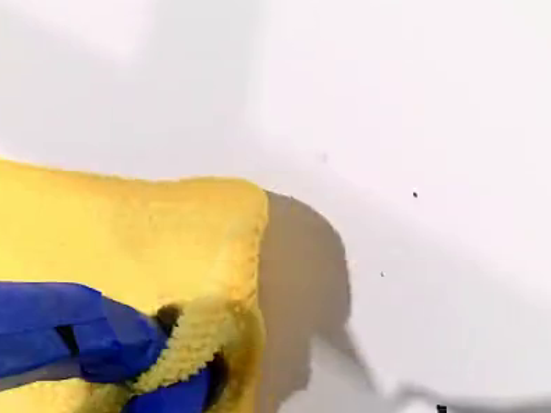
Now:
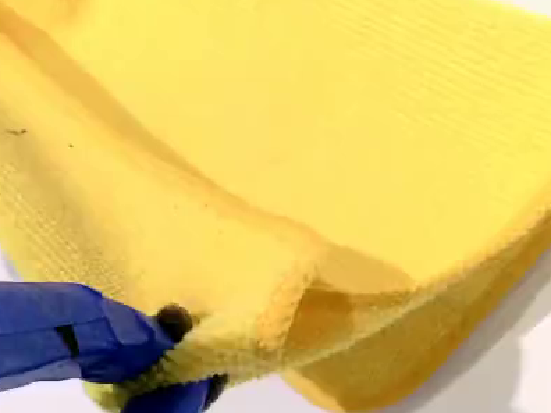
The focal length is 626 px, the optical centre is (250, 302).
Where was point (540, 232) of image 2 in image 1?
out of view
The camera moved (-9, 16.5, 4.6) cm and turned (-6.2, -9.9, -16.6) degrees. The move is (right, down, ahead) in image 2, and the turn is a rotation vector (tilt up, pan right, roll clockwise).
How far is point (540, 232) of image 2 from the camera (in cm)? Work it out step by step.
In image 1: out of view, so can't triangulate
Depth by eye ≈ 16.8 cm
